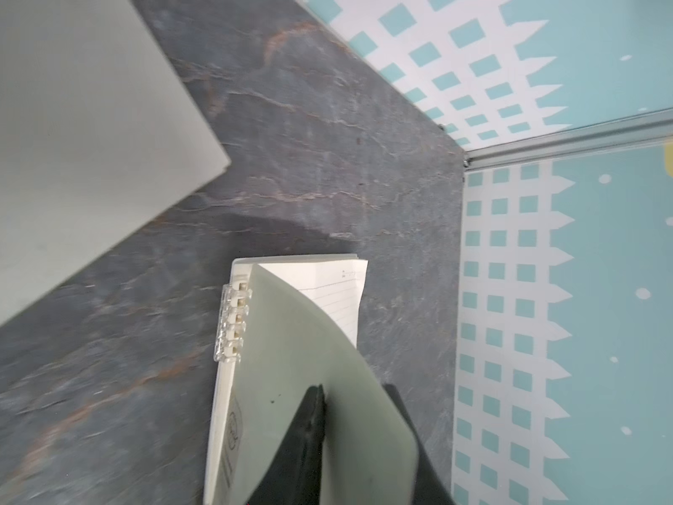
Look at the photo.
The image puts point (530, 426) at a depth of 0.49 m.
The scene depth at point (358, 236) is 0.31 m.
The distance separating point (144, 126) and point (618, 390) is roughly 0.64 m.
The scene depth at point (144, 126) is 0.17 m.
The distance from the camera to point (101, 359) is 0.16 m.
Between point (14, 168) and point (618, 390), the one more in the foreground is point (14, 168).
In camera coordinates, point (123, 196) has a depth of 0.16 m.
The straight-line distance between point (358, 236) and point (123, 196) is 0.20 m.
